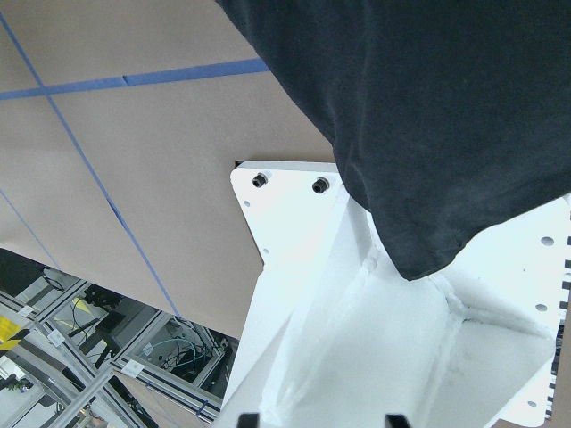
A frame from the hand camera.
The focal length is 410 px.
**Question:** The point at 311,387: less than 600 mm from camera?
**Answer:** Yes

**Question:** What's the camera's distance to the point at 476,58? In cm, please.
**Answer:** Somewhere near 20 cm.

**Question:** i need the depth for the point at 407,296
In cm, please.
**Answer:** Depth: 30 cm.

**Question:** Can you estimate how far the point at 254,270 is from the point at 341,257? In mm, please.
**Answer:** I get 220 mm.

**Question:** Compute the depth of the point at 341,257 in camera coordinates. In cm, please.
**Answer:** The point at 341,257 sits about 27 cm away.

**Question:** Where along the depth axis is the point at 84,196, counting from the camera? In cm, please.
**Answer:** It's 61 cm away.

